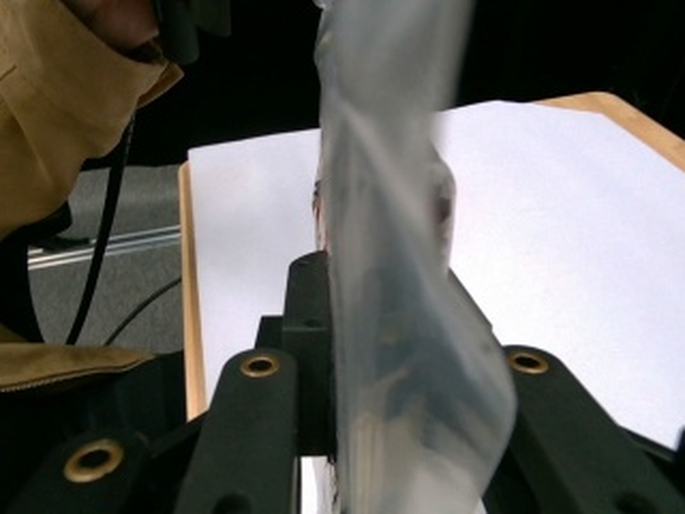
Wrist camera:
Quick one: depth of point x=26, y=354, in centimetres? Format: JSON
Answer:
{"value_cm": 37.9}
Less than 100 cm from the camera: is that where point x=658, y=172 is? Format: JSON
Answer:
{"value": true}
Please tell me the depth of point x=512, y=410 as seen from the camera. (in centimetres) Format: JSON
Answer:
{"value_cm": 6.5}
